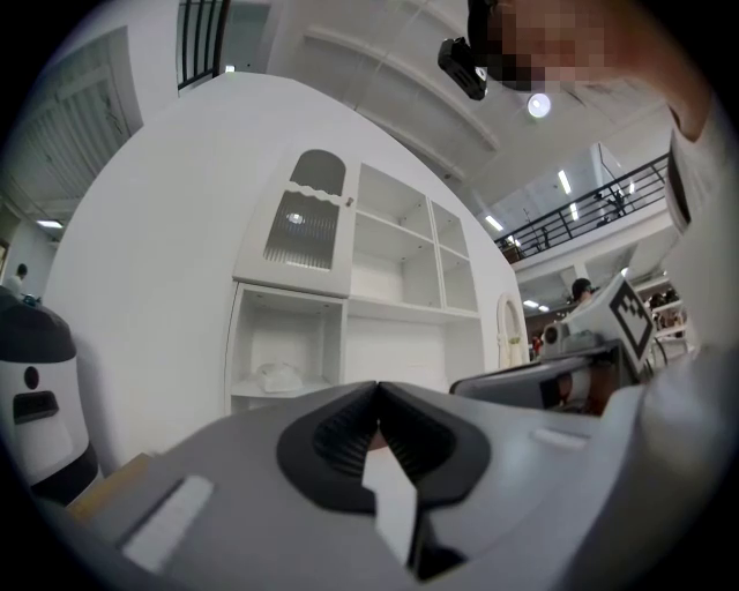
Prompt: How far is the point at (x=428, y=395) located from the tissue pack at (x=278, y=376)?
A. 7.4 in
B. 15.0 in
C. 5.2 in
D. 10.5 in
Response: B.

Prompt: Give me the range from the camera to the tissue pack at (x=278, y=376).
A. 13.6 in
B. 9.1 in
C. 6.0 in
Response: A.

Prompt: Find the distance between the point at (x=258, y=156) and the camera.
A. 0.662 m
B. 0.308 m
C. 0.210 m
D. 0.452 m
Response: A.

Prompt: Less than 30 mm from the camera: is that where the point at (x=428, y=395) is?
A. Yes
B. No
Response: B.

